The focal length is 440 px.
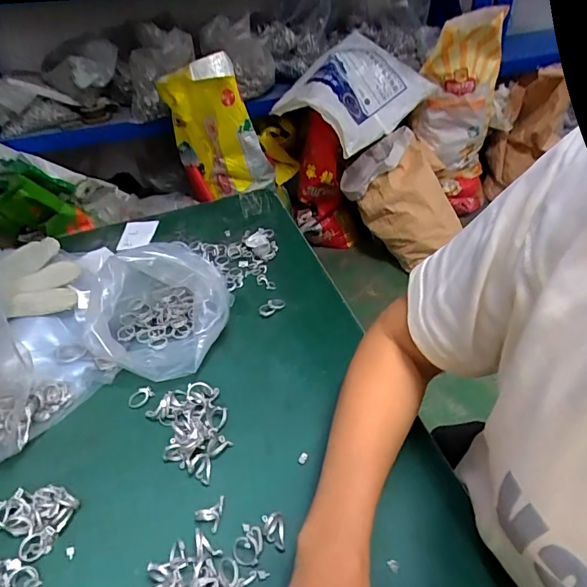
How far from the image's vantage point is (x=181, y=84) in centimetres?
137.1

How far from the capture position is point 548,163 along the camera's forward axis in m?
0.249

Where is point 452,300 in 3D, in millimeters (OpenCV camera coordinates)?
(114, 5, 314)

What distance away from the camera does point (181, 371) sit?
48.2cm

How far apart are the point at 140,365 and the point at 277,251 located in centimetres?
25.8

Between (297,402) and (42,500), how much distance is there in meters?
0.244

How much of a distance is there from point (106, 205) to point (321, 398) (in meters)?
1.493

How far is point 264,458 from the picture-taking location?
41.2 cm

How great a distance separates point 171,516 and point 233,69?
4.621ft

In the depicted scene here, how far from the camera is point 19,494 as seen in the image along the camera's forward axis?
15.41 inches

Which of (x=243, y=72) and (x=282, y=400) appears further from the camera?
(x=243, y=72)

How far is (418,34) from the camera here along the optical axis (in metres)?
1.719

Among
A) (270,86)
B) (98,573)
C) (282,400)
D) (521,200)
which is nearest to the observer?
(521,200)

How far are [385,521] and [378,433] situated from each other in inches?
3.56

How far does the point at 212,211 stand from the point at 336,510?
23.08 inches

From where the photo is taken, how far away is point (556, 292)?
0.229 meters

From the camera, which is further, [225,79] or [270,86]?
[270,86]

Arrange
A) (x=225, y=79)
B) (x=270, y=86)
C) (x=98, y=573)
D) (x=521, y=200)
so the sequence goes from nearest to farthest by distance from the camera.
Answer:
(x=521, y=200) → (x=98, y=573) → (x=225, y=79) → (x=270, y=86)

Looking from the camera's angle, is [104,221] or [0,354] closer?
[0,354]

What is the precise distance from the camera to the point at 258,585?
0.338 meters

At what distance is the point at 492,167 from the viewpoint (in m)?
1.961

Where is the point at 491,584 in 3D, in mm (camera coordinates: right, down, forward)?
(152, 223, 337)

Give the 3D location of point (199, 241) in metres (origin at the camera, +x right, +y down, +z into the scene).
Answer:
(-0.143, -0.079, 0.668)
